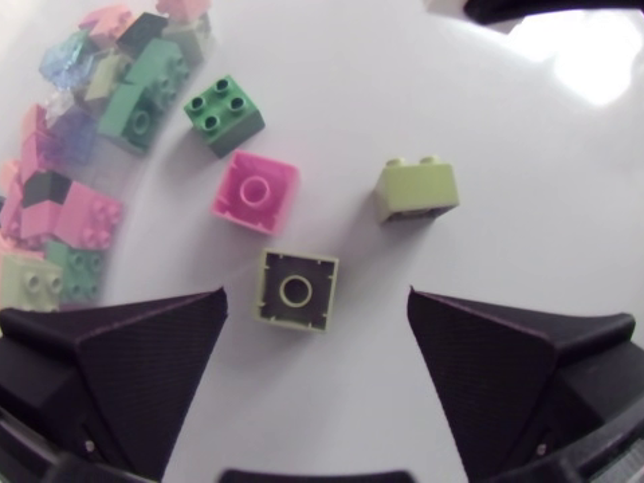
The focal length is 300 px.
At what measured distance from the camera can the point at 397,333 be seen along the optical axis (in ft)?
0.468

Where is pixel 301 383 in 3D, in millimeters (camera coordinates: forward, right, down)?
(141, -10, 71)

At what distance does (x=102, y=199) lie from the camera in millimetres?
128

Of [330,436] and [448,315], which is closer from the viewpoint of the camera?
[448,315]

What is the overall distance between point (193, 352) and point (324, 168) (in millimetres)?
107

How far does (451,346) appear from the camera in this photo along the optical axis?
0.246 ft

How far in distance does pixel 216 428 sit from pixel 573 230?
0.243 metres

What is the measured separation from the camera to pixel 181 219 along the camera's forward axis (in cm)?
15.1

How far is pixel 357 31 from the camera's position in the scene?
0.530ft

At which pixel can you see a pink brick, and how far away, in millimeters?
[255,191], 135 millimeters

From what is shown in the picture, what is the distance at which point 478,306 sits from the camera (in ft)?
0.231

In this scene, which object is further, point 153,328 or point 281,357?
point 281,357

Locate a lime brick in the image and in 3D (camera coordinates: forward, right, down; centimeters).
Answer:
(419, 189), at (11.8, 4.0, -2.1)

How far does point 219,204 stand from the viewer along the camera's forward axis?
0.130 meters

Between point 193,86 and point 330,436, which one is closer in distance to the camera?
point 330,436

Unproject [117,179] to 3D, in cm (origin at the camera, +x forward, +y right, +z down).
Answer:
(13.6, -11.1, -3.2)

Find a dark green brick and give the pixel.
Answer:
(223, 110)

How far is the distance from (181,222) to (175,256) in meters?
0.019

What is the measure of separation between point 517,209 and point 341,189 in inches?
4.02

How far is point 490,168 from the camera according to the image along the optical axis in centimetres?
15.0
